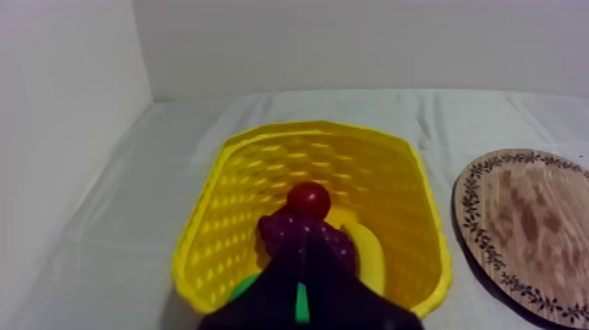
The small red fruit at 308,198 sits 14.0 in from the camera.
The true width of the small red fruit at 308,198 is 1.8 in.
